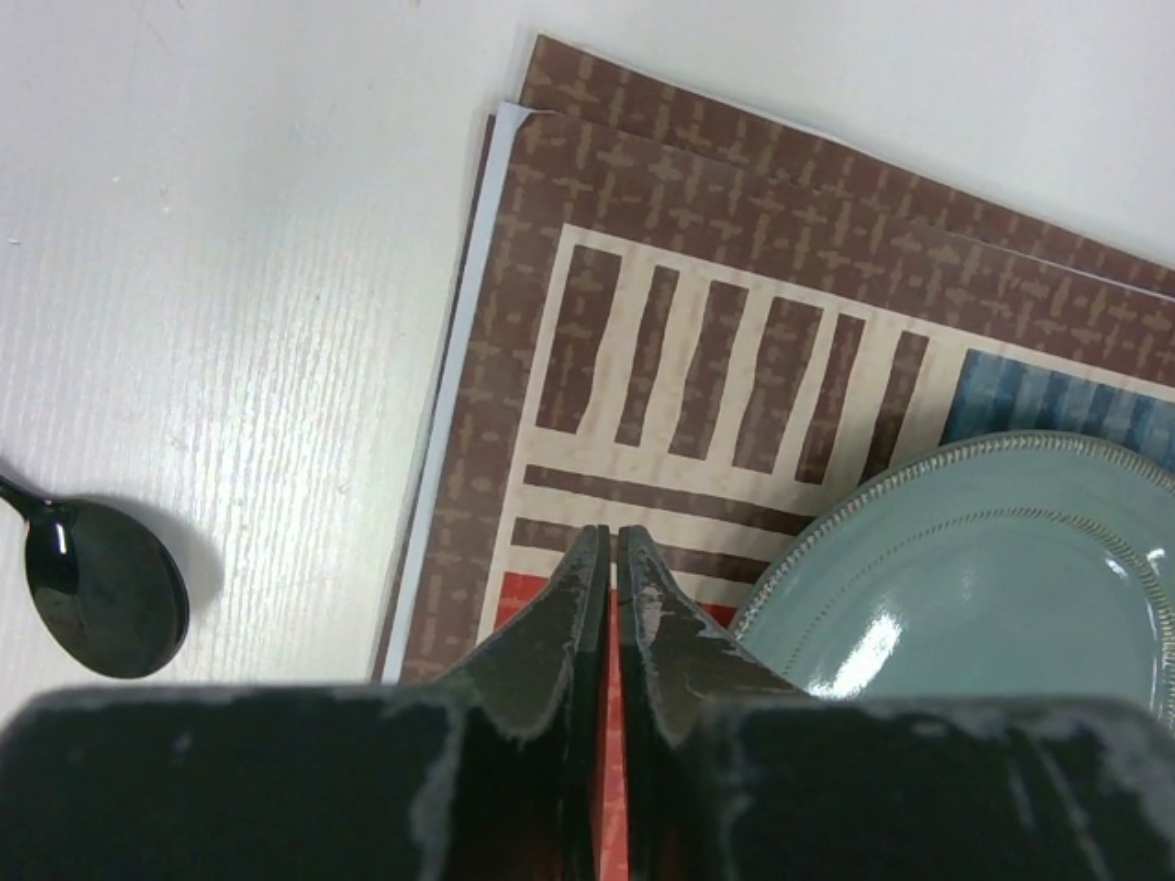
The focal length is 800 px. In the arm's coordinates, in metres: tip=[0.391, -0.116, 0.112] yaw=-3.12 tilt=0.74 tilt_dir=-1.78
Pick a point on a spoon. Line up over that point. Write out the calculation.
Spoon: at (105, 582)
Spot straight below the gripper: (553, 453)
Error right in the image ≈ -0.125 m
Error up in the image ≈ -0.028 m
Image right, in the arm's axes = (cos(yaw), sin(yaw)) = (cos(-3.12), sin(-3.12)) = (-1.000, -0.022)
Image up, in the arm's axes = (-sin(yaw), cos(yaw)) = (0.022, -1.000)
Move = error right * image right + error up * image up = -0.125 * (-1.000, -0.022) + (-0.028) * (0.022, -1.000) = (0.124, 0.031) m
New position = tip + move = (0.391, -0.116) + (0.124, 0.031) = (0.515, -0.085) m
Distance to move = sqrt(0.124^2 + 0.031^2) = 0.128 m
Already lined up (within 0.02 m)? 0.128 >= 0.02, so no
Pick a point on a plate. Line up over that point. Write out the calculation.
Plate: at (1036, 569)
Spot straight below the gripper: (553, 453)
Error right in the image ≈ 0.168 m
Error up in the image ≈ -0.048 m
Image right, in the arm's axes = (cos(yaw), sin(yaw)) = (cos(-3.12), sin(-3.12)) = (-1.000, -0.022)
Image up, in the arm's axes = (-sin(yaw), cos(yaw)) = (0.022, -1.000)
Move = error right * image right + error up * image up = 0.168 * (-1.000, -0.022) + (-0.048) * (0.022, -1.000) = (-0.169, 0.044) m
New position = tip + move = (0.391, -0.116) + (-0.169, 0.044) = (0.222, -0.072) m
Distance to move = sqrt((-0.169)^2 + 0.044^2) = 0.175 m
Already lined up (within 0.02 m)? 0.175 >= 0.02, so no
